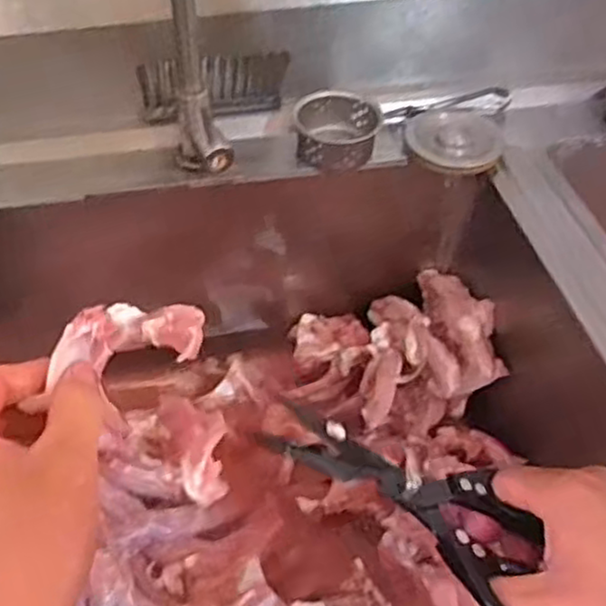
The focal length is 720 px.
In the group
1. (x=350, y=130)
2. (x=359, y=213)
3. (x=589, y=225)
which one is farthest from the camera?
(x=359, y=213)

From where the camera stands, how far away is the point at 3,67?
2.036 feet

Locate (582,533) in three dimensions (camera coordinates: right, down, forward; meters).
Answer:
(0.131, 0.108, 0.345)

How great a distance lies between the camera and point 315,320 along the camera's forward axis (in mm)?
727

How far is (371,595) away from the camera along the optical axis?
22.88 inches

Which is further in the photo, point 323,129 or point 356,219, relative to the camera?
point 356,219

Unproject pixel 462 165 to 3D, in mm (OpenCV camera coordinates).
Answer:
(138, -119, 631)

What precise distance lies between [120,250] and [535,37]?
1.456 ft

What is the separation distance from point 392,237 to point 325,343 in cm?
12.5

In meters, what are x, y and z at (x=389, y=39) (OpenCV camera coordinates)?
(0.079, -0.244, 0.671)

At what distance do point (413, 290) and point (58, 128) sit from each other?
38.2 cm

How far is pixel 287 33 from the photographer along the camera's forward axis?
0.664 meters

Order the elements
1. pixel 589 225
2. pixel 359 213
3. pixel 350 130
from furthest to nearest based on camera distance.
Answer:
pixel 359 213, pixel 350 130, pixel 589 225

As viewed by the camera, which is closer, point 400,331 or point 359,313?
point 400,331

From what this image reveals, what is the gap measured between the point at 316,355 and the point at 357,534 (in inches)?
6.94

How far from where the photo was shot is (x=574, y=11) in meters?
0.680

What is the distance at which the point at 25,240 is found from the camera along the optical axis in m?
0.666

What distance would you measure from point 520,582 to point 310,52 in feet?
1.652

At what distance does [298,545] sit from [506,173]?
1.204 ft

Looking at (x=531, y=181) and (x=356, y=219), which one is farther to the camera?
(x=356, y=219)

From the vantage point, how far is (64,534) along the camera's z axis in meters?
0.286

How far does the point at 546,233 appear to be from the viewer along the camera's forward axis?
22.51 inches

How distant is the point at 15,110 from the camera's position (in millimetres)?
644
